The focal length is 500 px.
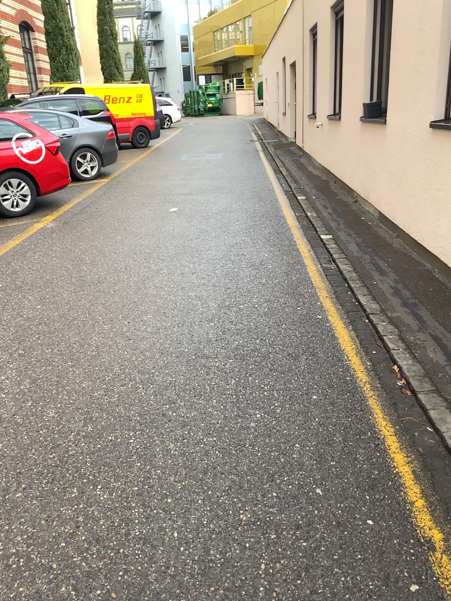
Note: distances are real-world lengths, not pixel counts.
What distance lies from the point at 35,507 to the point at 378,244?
401 centimetres

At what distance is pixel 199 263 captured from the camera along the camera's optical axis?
188 inches

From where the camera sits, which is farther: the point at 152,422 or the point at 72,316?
the point at 72,316

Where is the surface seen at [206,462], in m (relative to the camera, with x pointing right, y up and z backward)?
(-0.08, -0.76, -2.24)

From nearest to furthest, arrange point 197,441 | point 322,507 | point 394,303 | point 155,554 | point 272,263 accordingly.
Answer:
point 155,554 → point 322,507 → point 197,441 → point 394,303 → point 272,263

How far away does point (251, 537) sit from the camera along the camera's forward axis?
1.85 metres

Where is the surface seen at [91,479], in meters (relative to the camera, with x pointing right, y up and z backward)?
(-0.57, -0.80, -2.15)

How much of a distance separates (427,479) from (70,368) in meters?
2.04

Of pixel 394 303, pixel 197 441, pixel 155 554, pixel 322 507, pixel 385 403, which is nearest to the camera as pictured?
pixel 155 554

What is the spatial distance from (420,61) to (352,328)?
241 centimetres

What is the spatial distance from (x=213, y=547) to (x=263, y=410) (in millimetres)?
886

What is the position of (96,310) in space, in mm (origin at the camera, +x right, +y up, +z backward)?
(-995, -124, -3873)

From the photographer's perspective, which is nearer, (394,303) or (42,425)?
(42,425)

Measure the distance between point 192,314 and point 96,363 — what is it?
911 mm

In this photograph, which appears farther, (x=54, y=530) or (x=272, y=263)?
(x=272, y=263)

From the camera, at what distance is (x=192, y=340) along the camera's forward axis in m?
3.36

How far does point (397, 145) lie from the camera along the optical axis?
4.77 m

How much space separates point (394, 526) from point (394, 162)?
3829 mm

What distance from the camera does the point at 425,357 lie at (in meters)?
2.94

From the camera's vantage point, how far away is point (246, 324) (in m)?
3.57

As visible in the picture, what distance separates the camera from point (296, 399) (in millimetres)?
2695

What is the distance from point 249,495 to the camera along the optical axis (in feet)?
6.72

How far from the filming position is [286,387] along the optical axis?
2.81 meters
